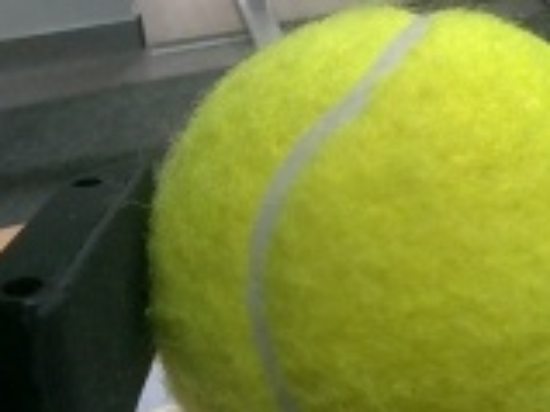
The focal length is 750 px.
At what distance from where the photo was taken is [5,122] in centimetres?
164.3

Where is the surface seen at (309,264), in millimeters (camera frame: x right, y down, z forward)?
(4, 7, 85)

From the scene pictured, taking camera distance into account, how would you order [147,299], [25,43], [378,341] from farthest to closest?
[25,43], [147,299], [378,341]

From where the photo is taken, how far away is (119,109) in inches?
66.12

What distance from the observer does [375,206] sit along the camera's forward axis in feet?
0.275

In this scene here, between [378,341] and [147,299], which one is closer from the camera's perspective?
[378,341]

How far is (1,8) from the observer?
167.2 cm

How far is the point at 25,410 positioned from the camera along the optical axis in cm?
8.1

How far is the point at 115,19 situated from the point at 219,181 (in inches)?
68.74

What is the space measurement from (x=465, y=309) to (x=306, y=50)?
38 mm

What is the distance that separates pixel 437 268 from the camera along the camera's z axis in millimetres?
82

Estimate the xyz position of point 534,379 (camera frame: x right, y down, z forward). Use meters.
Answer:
(0.030, 0.020, 0.082)

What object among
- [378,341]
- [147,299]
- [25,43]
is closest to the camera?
[378,341]

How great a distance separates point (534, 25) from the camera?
187.8 cm

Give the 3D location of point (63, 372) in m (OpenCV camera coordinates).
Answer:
(-0.022, 0.018, 0.080)

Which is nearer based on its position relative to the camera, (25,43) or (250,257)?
(250,257)

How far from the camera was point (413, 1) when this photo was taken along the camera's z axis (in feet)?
6.539

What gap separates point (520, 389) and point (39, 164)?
1544 millimetres

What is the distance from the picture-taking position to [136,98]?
1700 millimetres

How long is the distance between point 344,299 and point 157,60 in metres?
1.781

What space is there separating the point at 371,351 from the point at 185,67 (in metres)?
1.749
